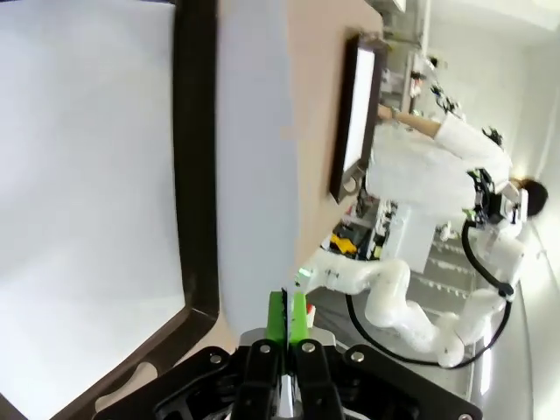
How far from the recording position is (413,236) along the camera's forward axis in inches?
92.61

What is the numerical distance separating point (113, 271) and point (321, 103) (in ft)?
1.44

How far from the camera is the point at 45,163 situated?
0.509ft

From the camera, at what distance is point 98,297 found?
8.70 inches

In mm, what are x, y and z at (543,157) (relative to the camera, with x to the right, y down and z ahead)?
(3524, -742, 3069)

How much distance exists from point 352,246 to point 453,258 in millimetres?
3679

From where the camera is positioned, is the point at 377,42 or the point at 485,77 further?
the point at 485,77

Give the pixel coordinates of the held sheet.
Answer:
(250, 175)

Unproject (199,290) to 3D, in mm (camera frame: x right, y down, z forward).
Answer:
(-89, 87, 339)

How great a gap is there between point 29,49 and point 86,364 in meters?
0.25

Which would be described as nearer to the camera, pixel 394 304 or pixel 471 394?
pixel 394 304

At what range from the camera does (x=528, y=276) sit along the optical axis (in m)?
2.79

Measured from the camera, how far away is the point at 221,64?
23.3 cm

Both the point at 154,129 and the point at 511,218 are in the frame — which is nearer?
the point at 154,129

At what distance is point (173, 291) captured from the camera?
31.0 centimetres

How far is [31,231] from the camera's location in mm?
156

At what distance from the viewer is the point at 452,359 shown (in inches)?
34.69

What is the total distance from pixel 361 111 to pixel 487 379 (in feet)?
12.04
